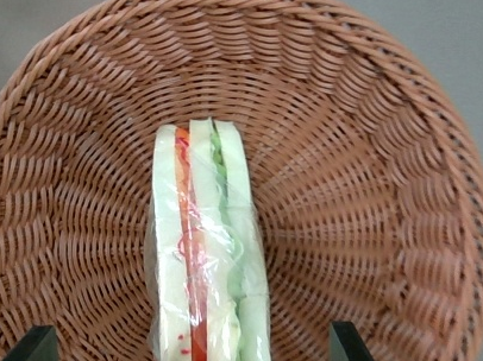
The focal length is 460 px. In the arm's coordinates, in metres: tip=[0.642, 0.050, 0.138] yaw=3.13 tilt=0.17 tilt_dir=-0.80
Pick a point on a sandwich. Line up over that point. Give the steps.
Sandwich: at (214, 356)
Where the gripper would land: (205, 278)
Gap right in the image ≈ 0.005 m
Gap up in the image ≈ -0.026 m
Image right, in the arm's axes = (cos(yaw), sin(yaw)) = (cos(3.13), sin(3.13)) = (-1.000, 0.012)
Image up, in the arm's axes = (-sin(yaw), cos(yaw)) = (-0.012, -1.000)
Move = gap right × image right + gap up × image up = 0.005 × (-1.000, 0.012) + (-0.026) × (-0.012, -1.000) = (-0.005, 0.026) m
New position = tip + move = (0.642, 0.050) + (-0.005, 0.026) = (0.637, 0.076) m
Length of the move = √((-0.005)² + 0.026²) = 0.026 m
Lined up already (within 0.02 m)? 0.026 ≥ 0.02, so no
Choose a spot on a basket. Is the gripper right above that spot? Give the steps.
Basket: at (372, 198)
Where the gripper would land: (205, 278)
Gap right in the image ≈ 0.088 m
Gap up in the image ≈ 0.023 m
Image right, in the arm's axes = (cos(yaw), sin(yaw)) = (cos(3.13), sin(3.13)) = (-1.000, 0.012)
Image up, in the arm's axes = (-sin(yaw), cos(yaw)) = (-0.012, -1.000)
Move = gap right × image right + gap up × image up = 0.088 × (-1.000, 0.012) + 0.023 × (-0.012, -1.000) = (-0.088, -0.022) m
New position = tip + move = (0.642, 0.050) + (-0.088, -0.022) = (0.554, 0.028) m
Length of the move = √((-0.088)² + (-0.022)²) = 0.091 m
Lined up (within 0.02 m)? 0.091 ≥ 0.02, so no
